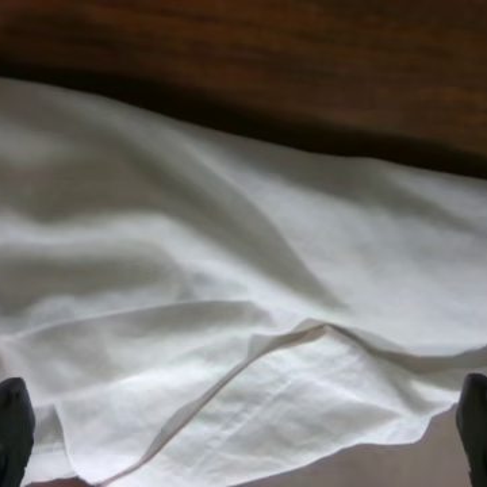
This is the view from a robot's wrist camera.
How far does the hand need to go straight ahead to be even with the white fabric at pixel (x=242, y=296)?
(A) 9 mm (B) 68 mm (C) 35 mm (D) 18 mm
B
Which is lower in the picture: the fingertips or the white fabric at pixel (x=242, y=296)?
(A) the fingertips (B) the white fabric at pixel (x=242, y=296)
A
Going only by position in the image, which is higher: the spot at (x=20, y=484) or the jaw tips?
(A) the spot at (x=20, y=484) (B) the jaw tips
B
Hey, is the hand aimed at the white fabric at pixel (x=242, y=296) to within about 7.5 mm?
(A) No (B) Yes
A
